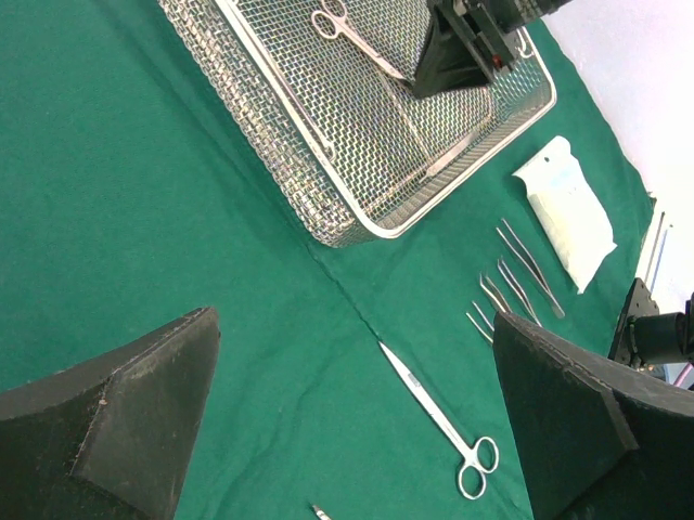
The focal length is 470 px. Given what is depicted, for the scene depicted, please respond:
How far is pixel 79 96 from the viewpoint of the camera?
11.24 inches

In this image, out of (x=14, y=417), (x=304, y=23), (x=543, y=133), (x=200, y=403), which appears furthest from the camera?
(x=543, y=133)

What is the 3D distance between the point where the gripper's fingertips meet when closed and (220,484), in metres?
0.188

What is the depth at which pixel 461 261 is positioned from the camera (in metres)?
0.448

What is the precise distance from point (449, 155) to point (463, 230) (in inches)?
3.06

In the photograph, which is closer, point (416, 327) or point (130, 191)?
point (130, 191)

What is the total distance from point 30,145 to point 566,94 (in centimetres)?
67.2

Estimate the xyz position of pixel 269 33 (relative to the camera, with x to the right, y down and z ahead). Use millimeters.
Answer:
(-62, -183, 378)

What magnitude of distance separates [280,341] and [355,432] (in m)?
0.088

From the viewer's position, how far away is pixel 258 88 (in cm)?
29.7

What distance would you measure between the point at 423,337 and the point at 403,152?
0.172 metres

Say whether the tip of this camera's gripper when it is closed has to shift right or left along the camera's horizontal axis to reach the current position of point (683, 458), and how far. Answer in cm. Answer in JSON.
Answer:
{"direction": "right", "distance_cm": 4.2}

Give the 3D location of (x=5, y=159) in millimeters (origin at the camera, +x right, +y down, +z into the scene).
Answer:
(-184, -54, 256)

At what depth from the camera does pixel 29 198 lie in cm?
25.8

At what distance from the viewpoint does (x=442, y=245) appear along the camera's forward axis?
0.437 meters

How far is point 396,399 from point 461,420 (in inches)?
2.96

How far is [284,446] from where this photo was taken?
30.5 centimetres

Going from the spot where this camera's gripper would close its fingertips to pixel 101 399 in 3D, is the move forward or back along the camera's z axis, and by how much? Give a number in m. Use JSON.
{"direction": "back", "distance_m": 0.066}

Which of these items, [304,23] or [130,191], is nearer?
[130,191]

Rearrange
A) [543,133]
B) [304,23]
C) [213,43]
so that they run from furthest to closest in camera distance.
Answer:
[543,133]
[304,23]
[213,43]

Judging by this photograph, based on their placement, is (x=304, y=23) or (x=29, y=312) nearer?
(x=29, y=312)

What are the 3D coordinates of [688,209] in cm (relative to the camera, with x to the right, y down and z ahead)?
(58.1, -8.6, 77.3)

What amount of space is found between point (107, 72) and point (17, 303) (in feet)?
0.500

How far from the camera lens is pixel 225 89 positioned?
32.0 cm

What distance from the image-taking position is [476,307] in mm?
444

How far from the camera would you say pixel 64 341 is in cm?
25.2

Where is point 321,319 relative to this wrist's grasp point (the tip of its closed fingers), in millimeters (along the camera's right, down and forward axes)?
(-21, 24, 195)
